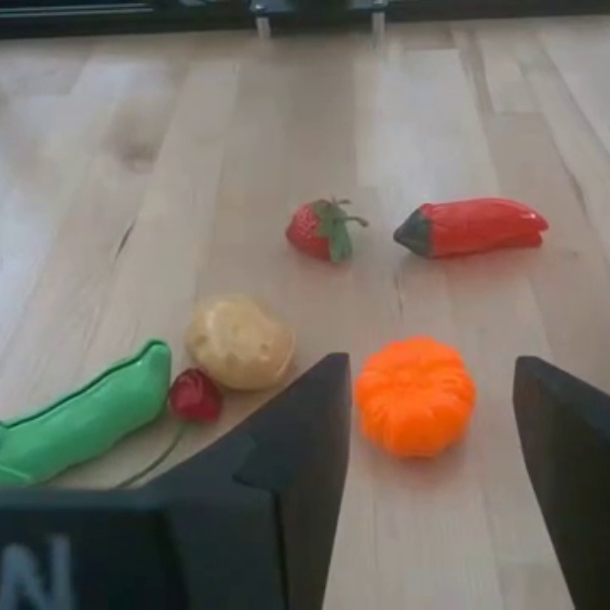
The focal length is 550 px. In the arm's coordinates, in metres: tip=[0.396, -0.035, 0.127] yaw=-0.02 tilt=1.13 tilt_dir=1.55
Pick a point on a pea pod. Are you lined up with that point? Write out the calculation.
Pea pod: pixel (27, 448)
Spot straight below the gripper: (409, 599)
Error right in the image ≈ -0.154 m
Error up in the image ≈ 0.048 m
Image right, in the arm's axes = (cos(yaw), sin(yaw)) = (cos(-0.02), sin(-0.02)) = (1.000, -0.020)
Image up, in the arm's axes = (-sin(yaw), cos(yaw)) = (0.020, 1.000)
Move = error right * image right + error up * image up = -0.154 * (1.000, -0.020) + 0.048 * (0.020, 1.000) = (-0.153, 0.051) m
Target = tip + move = (0.396, -0.035) + (-0.153, 0.051) = (0.243, 0.016) m
Distance to move = sqrt((-0.153)^2 + 0.051^2) = 0.161 m
Lined up (within 0.02 m)? 0.161 >= 0.02, so no
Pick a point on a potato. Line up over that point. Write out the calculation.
Potato: pixel (241, 341)
Spot straight below the gripper: (409, 599)
Error right in the image ≈ -0.072 m
Error up in the image ≈ 0.096 m
Image right, in the arm's axes = (cos(yaw), sin(yaw)) = (cos(-0.02), sin(-0.02)) = (1.000, -0.020)
Image up, in the arm's axes = (-sin(yaw), cos(yaw)) = (0.020, 1.000)
Move = error right * image right + error up * image up = -0.072 * (1.000, -0.020) + 0.096 * (0.020, 1.000) = (-0.070, 0.097) m
Target = tip + move = (0.396, -0.035) + (-0.070, 0.097) = (0.326, 0.062) m
Distance to move = sqrt((-0.070)^2 + 0.097^2) = 0.120 m
Lined up before the move (within 0.02 m)? 0.120 >= 0.02, so no
